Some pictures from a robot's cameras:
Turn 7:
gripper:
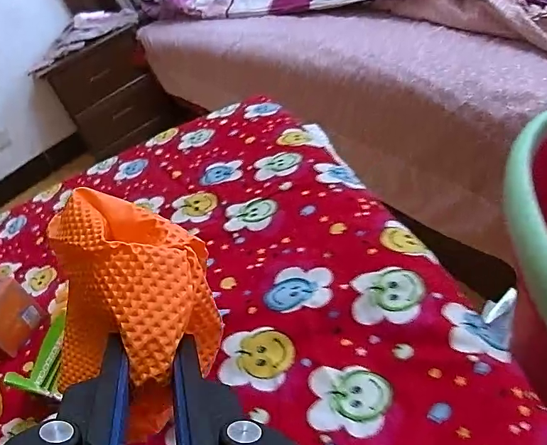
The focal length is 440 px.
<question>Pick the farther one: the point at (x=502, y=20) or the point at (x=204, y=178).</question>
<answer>the point at (x=502, y=20)</answer>
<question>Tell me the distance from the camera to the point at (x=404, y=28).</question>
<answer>0.801 m</answer>
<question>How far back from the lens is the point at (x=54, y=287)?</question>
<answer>0.312 m</answer>
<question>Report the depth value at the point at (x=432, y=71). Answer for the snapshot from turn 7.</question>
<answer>0.652 m</answer>
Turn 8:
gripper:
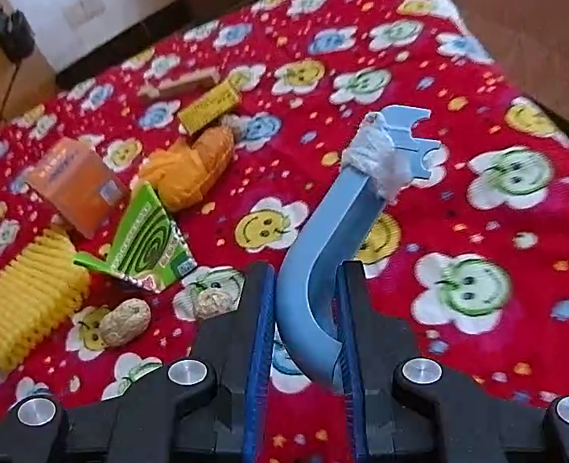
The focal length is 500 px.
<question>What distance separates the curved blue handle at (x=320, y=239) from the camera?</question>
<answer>0.115 m</answer>
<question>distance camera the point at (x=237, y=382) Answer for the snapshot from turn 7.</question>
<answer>0.206 m</answer>
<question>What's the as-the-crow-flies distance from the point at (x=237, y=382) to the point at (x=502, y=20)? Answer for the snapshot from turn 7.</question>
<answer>0.696 m</answer>
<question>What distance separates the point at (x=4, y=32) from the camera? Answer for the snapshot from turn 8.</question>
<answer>1.407 m</answer>
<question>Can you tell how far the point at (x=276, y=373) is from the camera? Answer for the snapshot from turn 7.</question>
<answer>0.204 m</answer>
